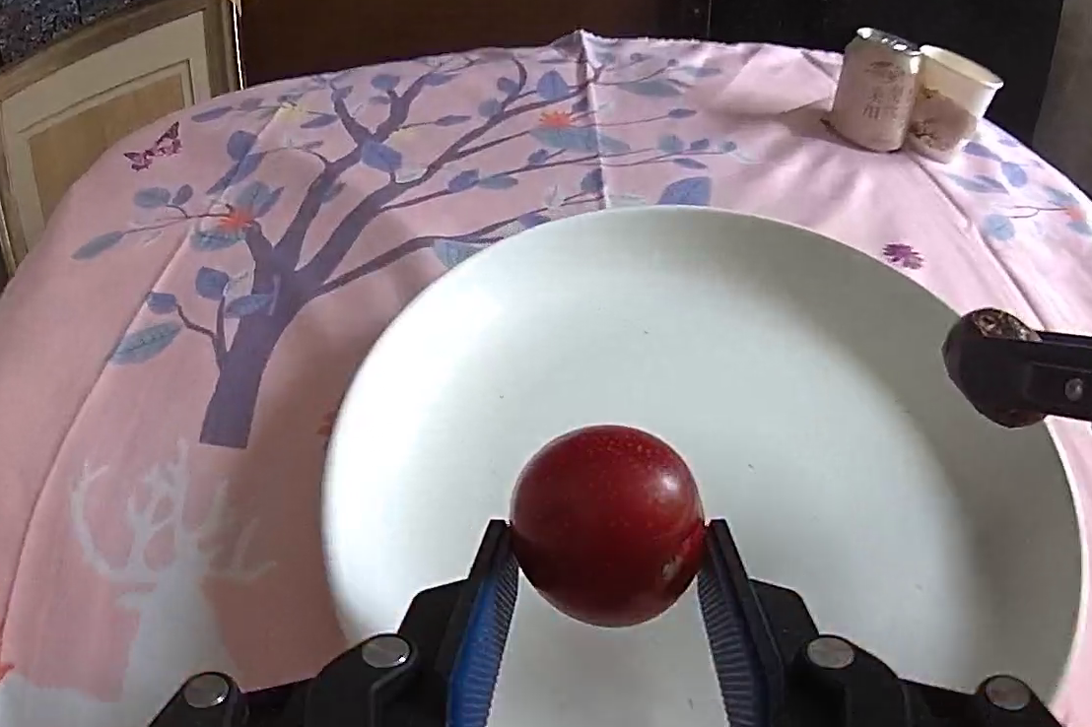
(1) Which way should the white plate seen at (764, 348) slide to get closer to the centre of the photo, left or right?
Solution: left
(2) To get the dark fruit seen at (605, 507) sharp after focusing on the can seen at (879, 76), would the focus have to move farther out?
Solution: no
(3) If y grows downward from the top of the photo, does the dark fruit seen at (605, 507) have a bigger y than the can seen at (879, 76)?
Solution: yes
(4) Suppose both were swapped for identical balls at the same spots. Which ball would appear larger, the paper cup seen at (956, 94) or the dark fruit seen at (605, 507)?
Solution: the dark fruit
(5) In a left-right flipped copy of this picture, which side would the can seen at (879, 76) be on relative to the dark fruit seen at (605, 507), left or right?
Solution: left
